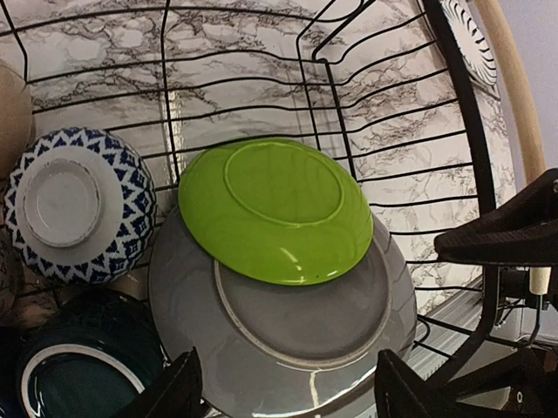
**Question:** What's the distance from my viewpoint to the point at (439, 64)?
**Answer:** 43.6 centimeters

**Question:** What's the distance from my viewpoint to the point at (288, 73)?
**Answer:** 28.6 centimeters

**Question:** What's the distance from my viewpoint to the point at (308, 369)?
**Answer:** 15.4 centimeters

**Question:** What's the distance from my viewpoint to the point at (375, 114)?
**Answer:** 34.2 centimeters

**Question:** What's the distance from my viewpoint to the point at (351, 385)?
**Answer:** 16.2 centimeters

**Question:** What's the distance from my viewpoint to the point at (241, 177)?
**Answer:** 19.9 centimeters

